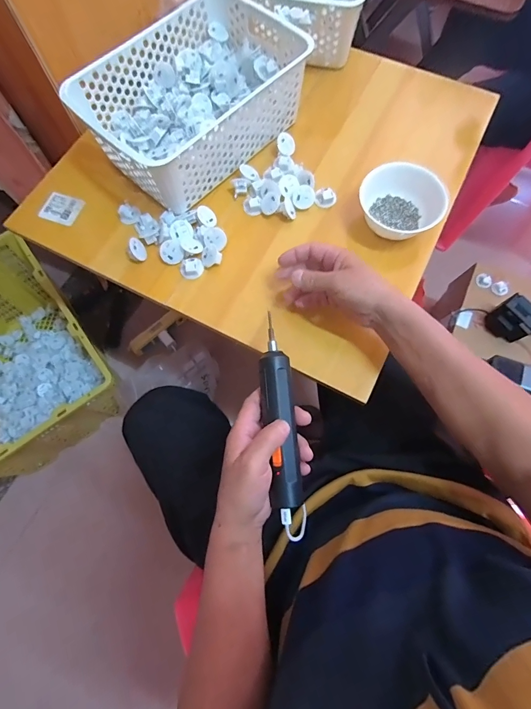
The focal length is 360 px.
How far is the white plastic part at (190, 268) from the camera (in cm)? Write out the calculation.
Edge pixels: (179, 268), (204, 268)
Actual size parallel to the image plane ≈ 3.5 cm
Size in the image = 204 − 179 = 25 px
Depth = focal length × actual size ÷ size in the image = 360 × 3.5 ÷ 25 = 50.4 cm
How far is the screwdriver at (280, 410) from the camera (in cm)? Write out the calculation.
Edge pixels: (268, 311), (293, 542)
Actual size parallel to the image plane ≈ 25.3 cm
Size in the image = √((293 − 268)² + (542 − 311)²) = 232 px
Depth = focal length × actual size ÷ size in the image = 360 × 25.3 ÷ 232 = 39.3 cm
